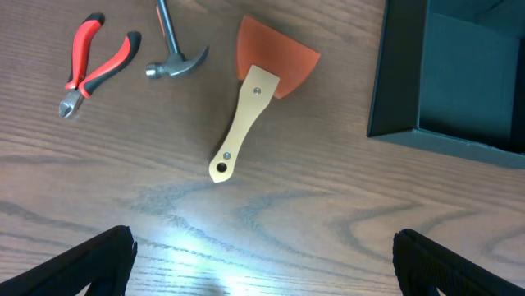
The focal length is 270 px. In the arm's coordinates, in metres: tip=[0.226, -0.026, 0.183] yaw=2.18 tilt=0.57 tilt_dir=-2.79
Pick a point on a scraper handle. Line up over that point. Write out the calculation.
Scraper handle: pixel (261, 81)
Spot straight below the gripper: (233, 196)
Gap right in the picture ≈ 0.026 m
Gap up in the picture ≈ 0.121 m
Picture right, in the arm's axes = (cos(yaw), sin(yaw)) = (cos(2.18), sin(2.18)) = (-0.572, 0.820)
Picture up, in the arm's axes = (-sin(yaw), cos(yaw)) = (-0.820, -0.572)
Move = gap right * picture right + gap up * picture up = 0.026 * (-0.572, 0.820) + 0.121 * (-0.820, -0.572) = (-0.114, -0.048) m
New position = tip + move = (0.226, -0.026) + (-0.114, -0.048) = (0.112, -0.074) m
Distance to move = sqrt((-0.114)^2 + (-0.048)^2) = 0.124 m
Lined up before moving (within 0.02 m)? 0.124 >= 0.02, so no
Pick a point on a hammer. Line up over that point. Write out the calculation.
Hammer: pixel (177, 65)
Spot straight below the gripper: (233, 196)
Gap right in the picture ≈ -0.061 m
Gap up in the picture ≈ 0.134 m
Picture right, in the arm's axes = (cos(yaw), sin(yaw)) = (cos(2.18), sin(2.18)) = (-0.572, 0.820)
Picture up, in the arm's axes = (-sin(yaw), cos(yaw)) = (-0.820, -0.572)
Move = gap right * picture right + gap up * picture up = -0.061 * (-0.572, 0.820) + 0.134 * (-0.820, -0.572) = (-0.075, -0.127) m
New position = tip + move = (0.226, -0.026) + (-0.075, -0.127) = (0.151, -0.153) m
Distance to move = sqrt((-0.075)^2 + (-0.127)^2) = 0.147 m
Lined up before moving (within 0.02 m)? 0.147 >= 0.02, so no
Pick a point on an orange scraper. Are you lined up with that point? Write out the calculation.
Orange scraper: pixel (276, 61)
Spot straight below the gripper: (233, 196)
Gap right in the picture ≈ 0.043 m
Gap up in the picture ≈ 0.148 m
Picture right, in the arm's axes = (cos(yaw), sin(yaw)) = (cos(2.18), sin(2.18)) = (-0.572, 0.820)
Picture up, in the arm's axes = (-sin(yaw), cos(yaw)) = (-0.820, -0.572)
Move = gap right * picture right + gap up * picture up = 0.043 * (-0.572, 0.820) + 0.148 * (-0.820, -0.572) = (-0.146, -0.049) m
New position = tip + move = (0.226, -0.026) + (-0.146, -0.049) = (0.080, -0.075) m
Distance to move = sqrt((-0.146)^2 + (-0.049)^2) = 0.154 m
Lined up (within 0.02 m)? 0.154 >= 0.02, so no
